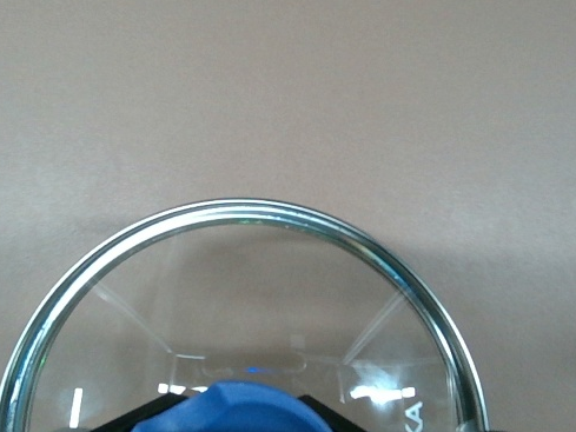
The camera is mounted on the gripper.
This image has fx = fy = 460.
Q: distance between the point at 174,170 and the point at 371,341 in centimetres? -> Approx. 14.7 centimeters.
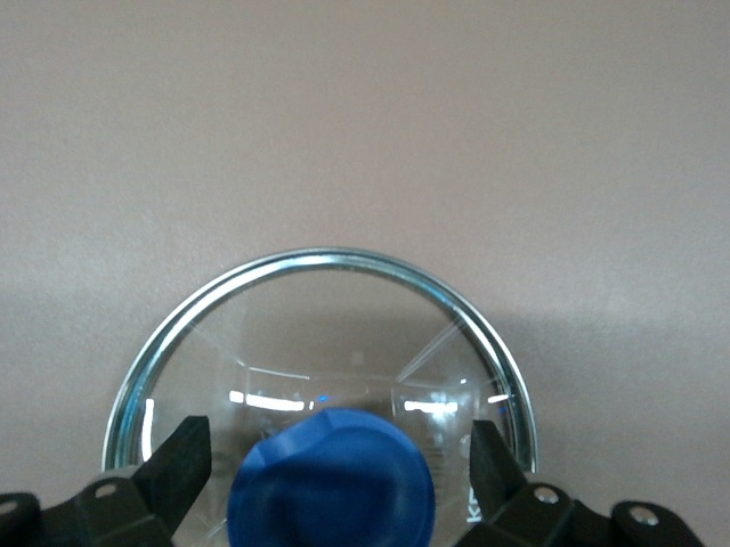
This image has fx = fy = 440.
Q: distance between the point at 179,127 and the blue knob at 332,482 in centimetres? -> Approx. 15.8 centimeters.
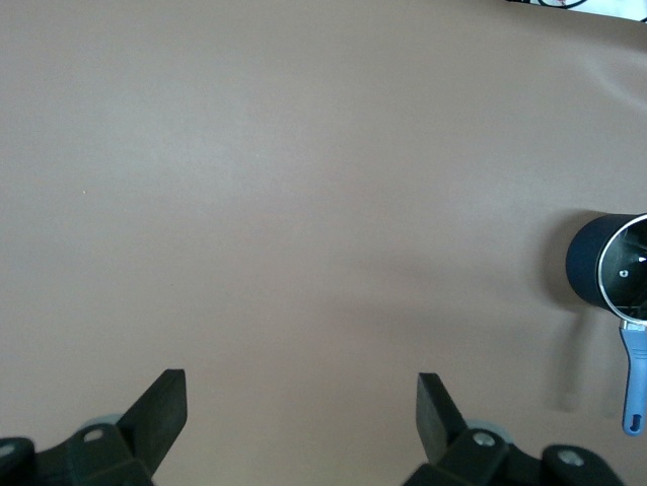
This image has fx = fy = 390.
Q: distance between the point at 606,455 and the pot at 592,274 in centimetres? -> Approx. 36.3 centimeters.
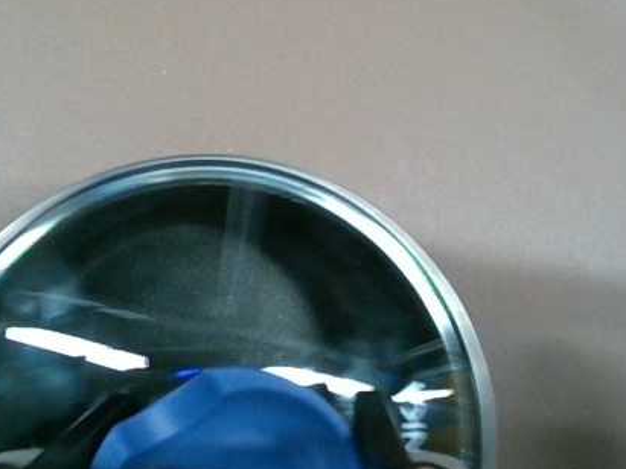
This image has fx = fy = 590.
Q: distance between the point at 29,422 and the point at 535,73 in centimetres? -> Approx. 26.9 centimeters.
